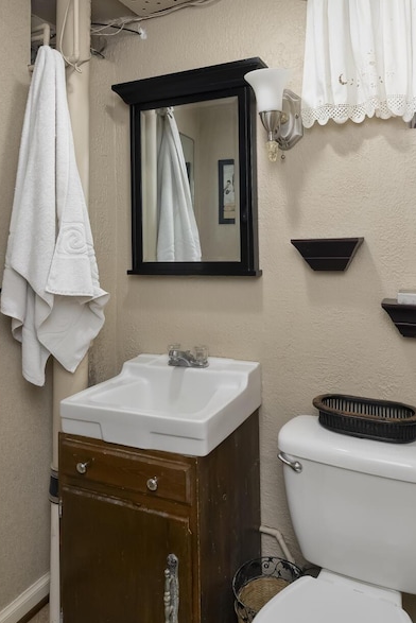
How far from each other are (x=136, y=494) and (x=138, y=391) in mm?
433

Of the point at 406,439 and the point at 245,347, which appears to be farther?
the point at 245,347

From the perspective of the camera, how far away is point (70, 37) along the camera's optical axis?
165cm

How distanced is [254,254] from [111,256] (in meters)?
0.67

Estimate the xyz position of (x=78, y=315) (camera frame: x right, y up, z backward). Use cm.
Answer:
(-46, -1, -175)

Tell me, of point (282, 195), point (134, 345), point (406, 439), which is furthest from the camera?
point (134, 345)

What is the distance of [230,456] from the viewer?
5.24 feet

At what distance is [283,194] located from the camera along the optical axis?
171 cm

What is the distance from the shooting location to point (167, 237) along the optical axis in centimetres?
195

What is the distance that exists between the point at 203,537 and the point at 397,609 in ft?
1.72

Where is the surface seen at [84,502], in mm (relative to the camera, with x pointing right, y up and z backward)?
(-378, -574, -1598)

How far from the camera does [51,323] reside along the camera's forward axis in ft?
5.63

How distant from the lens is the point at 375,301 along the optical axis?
1602 mm

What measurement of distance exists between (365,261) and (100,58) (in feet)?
4.62

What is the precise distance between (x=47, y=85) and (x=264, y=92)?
2.41 ft

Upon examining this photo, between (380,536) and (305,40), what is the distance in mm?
1581

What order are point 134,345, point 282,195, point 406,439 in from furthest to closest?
point 134,345, point 282,195, point 406,439

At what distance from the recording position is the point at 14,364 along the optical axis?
1822 millimetres

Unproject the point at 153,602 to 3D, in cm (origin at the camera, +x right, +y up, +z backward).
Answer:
(-15, -81, -151)

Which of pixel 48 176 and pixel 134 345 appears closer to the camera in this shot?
pixel 48 176

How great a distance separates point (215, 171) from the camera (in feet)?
5.90

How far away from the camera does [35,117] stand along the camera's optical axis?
62.4 inches
